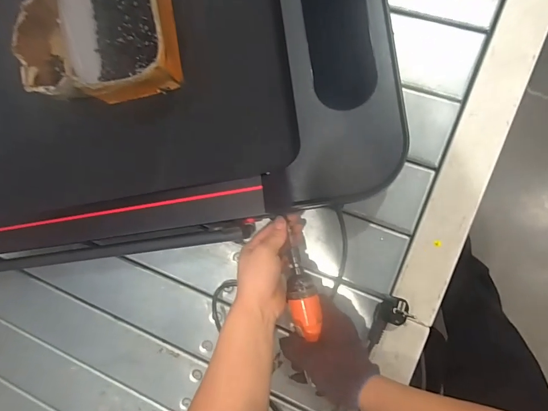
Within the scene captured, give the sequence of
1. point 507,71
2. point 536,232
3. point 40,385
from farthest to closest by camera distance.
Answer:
1. point 536,232
2. point 40,385
3. point 507,71

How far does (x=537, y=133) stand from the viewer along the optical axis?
3.705 ft

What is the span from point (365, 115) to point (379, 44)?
8.3 centimetres

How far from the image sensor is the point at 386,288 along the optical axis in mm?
515

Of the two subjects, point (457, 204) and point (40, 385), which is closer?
point (457, 204)

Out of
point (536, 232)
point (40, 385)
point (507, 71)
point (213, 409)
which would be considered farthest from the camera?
point (536, 232)

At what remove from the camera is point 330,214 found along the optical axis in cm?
52.1

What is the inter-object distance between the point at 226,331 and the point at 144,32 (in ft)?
1.391

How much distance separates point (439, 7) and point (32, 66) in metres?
0.588

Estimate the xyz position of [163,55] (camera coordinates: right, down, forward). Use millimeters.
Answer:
(-137, -187, 439)

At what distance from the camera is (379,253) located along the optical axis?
1.702 ft

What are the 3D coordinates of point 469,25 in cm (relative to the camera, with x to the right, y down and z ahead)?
(27.6, -25.4, 49.8)

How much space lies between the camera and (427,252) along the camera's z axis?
19.82 inches

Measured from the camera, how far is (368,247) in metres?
0.521

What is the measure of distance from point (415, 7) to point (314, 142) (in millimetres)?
273

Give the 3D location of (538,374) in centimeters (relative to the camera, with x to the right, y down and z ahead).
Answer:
(57.1, 36.6, 77.1)

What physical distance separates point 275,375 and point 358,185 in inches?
12.82

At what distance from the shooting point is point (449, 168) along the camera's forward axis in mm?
498

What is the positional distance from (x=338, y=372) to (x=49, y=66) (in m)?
0.595

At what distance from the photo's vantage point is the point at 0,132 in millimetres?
1119

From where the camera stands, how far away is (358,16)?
16.36 inches

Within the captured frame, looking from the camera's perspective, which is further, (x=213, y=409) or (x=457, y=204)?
(x=457, y=204)
